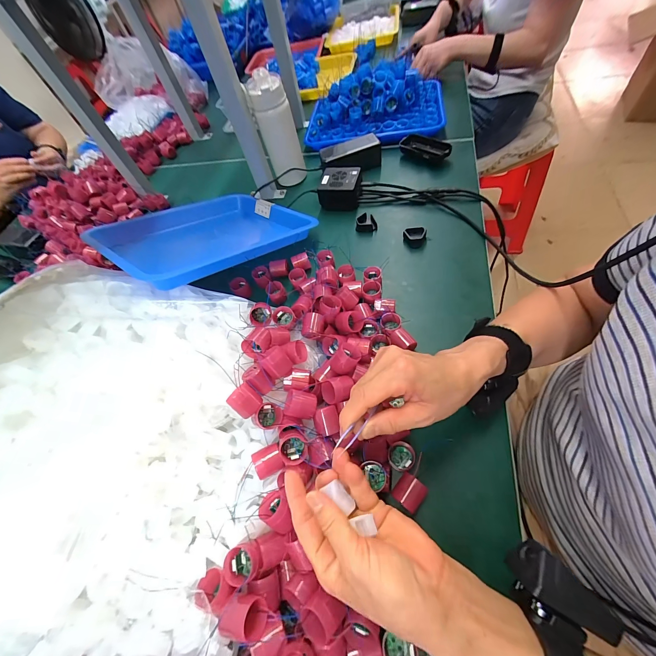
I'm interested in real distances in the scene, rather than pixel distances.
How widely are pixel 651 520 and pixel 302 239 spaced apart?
1.740 feet

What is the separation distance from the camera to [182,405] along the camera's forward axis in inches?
13.83

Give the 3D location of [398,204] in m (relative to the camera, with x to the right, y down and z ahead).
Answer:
(0.144, -0.251, 0.593)

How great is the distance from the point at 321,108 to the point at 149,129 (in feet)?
1.771

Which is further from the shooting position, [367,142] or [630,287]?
[367,142]

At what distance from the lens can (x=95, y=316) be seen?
0.371 meters

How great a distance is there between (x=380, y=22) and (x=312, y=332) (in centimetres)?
157.4

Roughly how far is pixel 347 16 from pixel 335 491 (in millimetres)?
1800

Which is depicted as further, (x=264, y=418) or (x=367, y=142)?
(x=367, y=142)

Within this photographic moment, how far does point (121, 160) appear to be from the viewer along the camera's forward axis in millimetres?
662

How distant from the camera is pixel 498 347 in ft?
0.943

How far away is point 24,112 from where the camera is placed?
95.2 cm

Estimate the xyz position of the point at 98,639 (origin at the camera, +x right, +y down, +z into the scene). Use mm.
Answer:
(-192, 260, 244)

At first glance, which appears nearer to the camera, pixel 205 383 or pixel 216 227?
pixel 205 383

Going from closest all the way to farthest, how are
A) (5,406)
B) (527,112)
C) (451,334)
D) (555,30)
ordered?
(5,406)
(451,334)
(555,30)
(527,112)

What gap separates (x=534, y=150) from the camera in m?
0.990

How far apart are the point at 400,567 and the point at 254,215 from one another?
641 mm

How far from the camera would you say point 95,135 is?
613 millimetres

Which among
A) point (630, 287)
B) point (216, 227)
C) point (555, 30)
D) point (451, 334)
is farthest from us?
point (555, 30)

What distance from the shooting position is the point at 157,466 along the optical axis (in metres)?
0.320

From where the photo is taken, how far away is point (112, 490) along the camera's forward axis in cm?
29.8

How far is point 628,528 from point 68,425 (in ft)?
1.669

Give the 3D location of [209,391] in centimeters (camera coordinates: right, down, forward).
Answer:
(-14.4, 7.8, 35.5)
